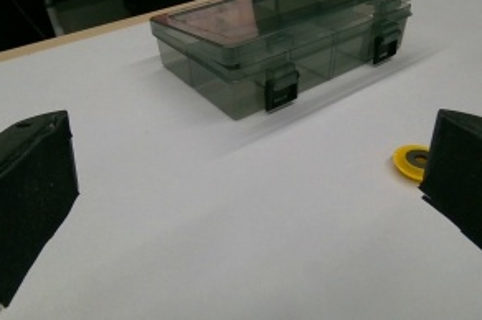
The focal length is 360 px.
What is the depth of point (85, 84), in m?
0.33
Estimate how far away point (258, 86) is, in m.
0.25
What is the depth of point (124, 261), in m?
0.17
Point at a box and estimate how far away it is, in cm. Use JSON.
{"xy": [255, 45], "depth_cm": 23.6}
